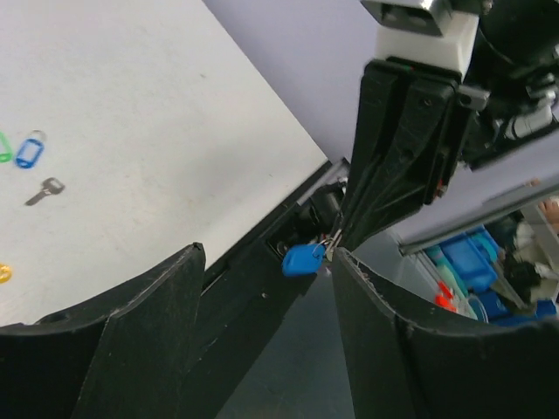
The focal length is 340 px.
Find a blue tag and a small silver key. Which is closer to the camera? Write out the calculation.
Blue tag: pixel (303, 257), depth ≈ 24.2 cm
Small silver key: pixel (53, 187), depth ≈ 46.3 cm
Depths: 24.2 < 46.3
Closer: blue tag
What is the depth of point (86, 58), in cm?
57.7
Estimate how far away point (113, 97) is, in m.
0.578
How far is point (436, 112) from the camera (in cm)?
19.6
